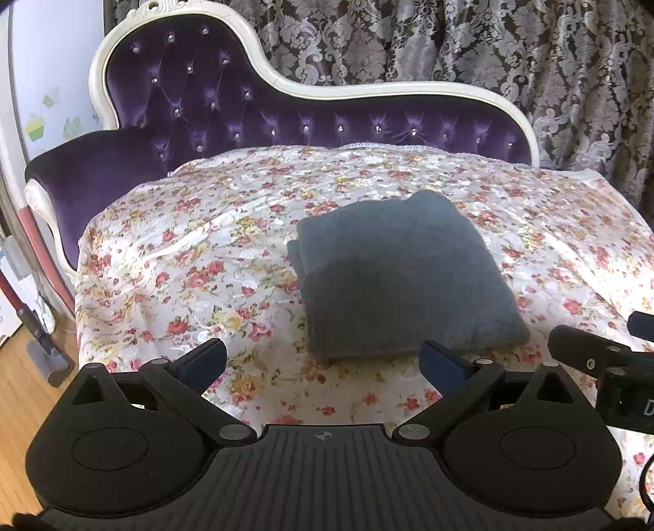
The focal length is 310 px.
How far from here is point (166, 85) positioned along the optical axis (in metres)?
0.605

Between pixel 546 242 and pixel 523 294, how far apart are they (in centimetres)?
18.6

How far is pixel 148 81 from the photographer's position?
575 millimetres

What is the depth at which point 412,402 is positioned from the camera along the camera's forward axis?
0.654 ft

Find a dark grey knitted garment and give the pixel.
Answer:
(405,274)

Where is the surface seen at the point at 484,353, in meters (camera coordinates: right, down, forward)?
(0.120, 0.059, 0.198)

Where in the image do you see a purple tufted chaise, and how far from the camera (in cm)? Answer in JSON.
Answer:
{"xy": [229, 106], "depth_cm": 69.7}

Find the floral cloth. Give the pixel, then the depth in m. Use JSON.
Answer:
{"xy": [204, 262], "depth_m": 0.360}

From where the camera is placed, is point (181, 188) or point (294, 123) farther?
point (294, 123)

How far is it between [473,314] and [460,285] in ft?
0.107

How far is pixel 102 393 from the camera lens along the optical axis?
0.221 feet

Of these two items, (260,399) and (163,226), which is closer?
(260,399)

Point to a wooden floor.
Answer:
[25,392]

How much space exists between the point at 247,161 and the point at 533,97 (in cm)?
82.2

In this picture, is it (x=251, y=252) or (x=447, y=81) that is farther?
(x=447, y=81)

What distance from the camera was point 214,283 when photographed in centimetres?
32.5

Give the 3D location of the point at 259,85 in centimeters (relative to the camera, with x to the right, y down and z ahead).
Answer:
(-16.8, -50.2, 69.3)

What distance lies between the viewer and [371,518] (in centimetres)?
3.8

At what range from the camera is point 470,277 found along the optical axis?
0.780 feet

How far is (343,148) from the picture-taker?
0.743m

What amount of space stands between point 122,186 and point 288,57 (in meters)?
0.540
